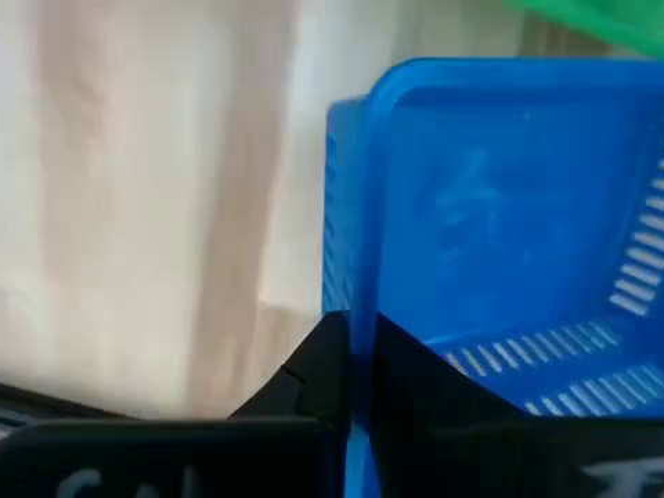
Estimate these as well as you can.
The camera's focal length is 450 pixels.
- Guess how far the surface at (300, 364) is from the lens.
[A] 76 mm
[B] 41 mm
- A
- So how far is the surface at (226, 24) from the surface at (75, 26)?
[A] 66 mm
[B] 17 mm
[C] 33 mm
- A
- Estimate the distance between the camera and the surface at (252, 57).
[A] 113 mm
[B] 191 mm
- B
- i need the depth for the surface at (49, 404)
[A] 347 mm
[B] 247 mm
- B
- At what distance from the camera does the surface at (645, 46) appear?
[A] 362 mm
[B] 118 mm
[C] 249 mm
[D] 172 mm
- D
- How far would I have to move to get from the surface at (252, 57) to the surface at (213, 241) in a straight line?
[A] 373 mm
[B] 86 mm
[C] 179 mm
[D] 41 mm
- B
